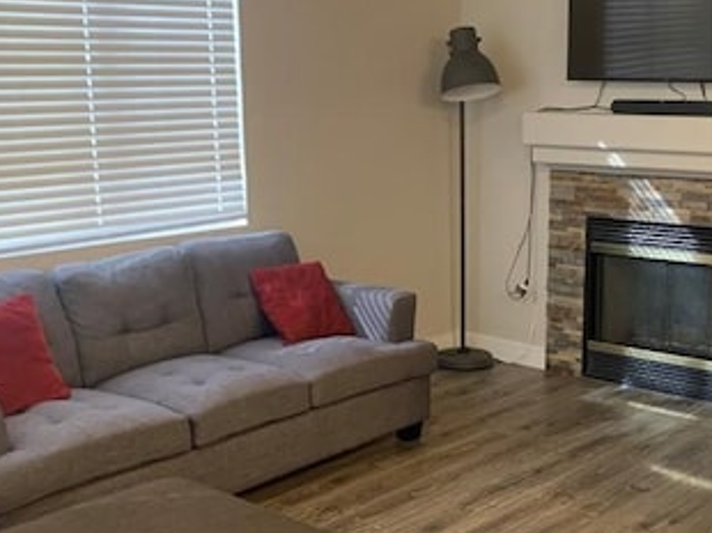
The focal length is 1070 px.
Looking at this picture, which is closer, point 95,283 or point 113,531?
point 113,531

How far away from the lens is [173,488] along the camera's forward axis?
278 centimetres

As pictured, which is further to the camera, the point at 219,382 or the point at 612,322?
the point at 612,322

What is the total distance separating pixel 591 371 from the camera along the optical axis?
214 inches

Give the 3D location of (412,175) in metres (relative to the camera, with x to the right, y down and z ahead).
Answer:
(0.30, -0.47, 5.61)

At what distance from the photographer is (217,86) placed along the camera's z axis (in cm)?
477

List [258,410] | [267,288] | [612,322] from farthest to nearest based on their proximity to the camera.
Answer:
[612,322], [267,288], [258,410]

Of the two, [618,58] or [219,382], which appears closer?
[219,382]

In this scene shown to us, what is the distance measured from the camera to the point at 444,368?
5.64 m

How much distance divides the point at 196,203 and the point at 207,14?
2.61 ft

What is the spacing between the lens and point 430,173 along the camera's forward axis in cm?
571

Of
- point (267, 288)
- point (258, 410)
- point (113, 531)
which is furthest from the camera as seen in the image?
point (267, 288)

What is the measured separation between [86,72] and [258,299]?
1.12 m

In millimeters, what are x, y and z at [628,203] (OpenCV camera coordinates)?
(1319, -305, 5159)

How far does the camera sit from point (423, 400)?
14.6ft

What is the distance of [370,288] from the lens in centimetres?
461

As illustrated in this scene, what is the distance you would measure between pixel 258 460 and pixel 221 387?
0.97ft

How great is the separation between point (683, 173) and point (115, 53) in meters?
2.54

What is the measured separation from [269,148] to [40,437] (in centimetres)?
202

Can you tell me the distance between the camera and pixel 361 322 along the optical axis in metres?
4.56

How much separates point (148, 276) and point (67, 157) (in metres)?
0.56

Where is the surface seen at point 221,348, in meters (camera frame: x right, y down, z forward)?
(-0.55, 0.34, 4.44)

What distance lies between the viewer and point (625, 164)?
5076mm
